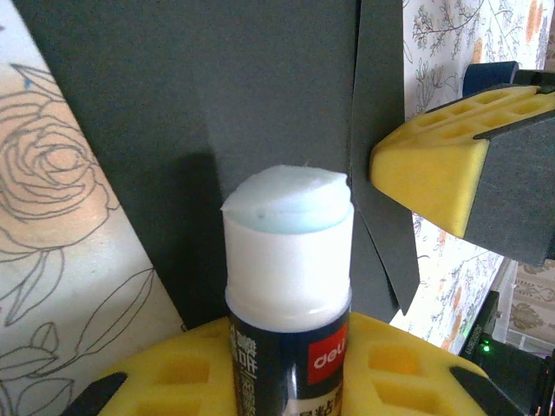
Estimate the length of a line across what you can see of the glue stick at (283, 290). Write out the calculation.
True size ≈ 2.4 cm
Opposite edges: (225, 290), (350, 290)
Size in pixels = 350 - 225 = 125 px
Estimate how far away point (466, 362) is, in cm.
6.5
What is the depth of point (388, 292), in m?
0.175
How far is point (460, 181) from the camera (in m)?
0.109
